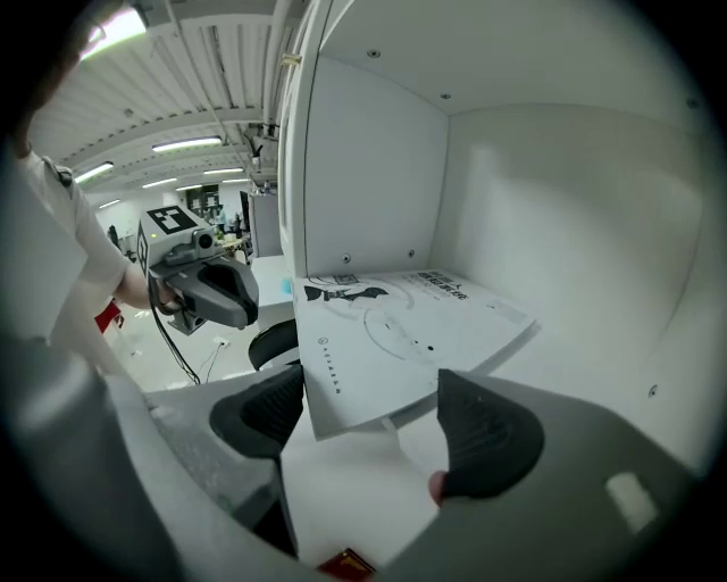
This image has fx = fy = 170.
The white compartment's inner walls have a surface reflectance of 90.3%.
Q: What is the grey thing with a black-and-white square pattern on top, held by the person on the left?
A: A hand-held gripper device
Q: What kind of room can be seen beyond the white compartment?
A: It is an indoor workspace with a white ceiling and long strip lights.
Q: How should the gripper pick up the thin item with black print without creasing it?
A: Close the jaws gently on its near edge and keep it flat while lifting.
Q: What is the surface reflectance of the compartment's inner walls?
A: 90.3%
Q: How far away from the viewer does pixel [389, 355] sit? No need to be exact. Write numbers in words.
A: one hundred seven millimetres
Q: i need the depth for the spot at [398, 331]
No need to be exact. Write numbers in words.
A: one hundred twenty-two millimetres
